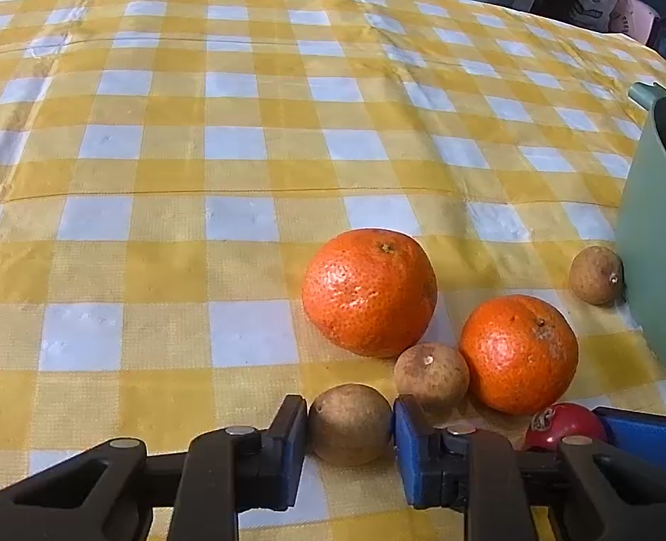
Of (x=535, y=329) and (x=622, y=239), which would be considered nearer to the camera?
(x=535, y=329)

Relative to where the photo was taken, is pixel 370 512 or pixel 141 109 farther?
pixel 141 109

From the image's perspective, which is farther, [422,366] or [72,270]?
[72,270]

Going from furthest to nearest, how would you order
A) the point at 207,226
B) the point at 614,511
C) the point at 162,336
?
the point at 207,226, the point at 162,336, the point at 614,511

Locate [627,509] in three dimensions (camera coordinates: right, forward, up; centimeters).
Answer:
(4.3, 6.4, -3.5)

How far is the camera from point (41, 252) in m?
0.190

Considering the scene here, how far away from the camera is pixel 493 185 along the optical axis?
0.276 m

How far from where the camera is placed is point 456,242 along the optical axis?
236 mm

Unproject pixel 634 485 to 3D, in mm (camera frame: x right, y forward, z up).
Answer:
(52, 76, -37)

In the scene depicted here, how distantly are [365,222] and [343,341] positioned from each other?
0.247 feet

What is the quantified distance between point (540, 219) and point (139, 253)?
0.197 meters

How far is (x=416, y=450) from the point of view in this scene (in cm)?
10.6

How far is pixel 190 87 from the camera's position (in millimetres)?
284

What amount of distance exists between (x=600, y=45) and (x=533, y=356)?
509 mm

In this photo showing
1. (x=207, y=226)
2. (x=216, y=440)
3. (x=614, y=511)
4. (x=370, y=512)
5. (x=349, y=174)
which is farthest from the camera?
(x=349, y=174)

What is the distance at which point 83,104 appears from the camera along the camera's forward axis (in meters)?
0.258

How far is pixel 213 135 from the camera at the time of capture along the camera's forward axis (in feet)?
0.847

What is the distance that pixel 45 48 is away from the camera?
0.958ft

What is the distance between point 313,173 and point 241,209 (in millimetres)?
44

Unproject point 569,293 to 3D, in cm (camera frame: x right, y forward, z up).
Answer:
(11.1, 23.2, -1.0)

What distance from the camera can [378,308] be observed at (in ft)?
0.552

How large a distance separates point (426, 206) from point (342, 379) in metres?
0.104

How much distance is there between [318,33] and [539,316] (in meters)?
0.276
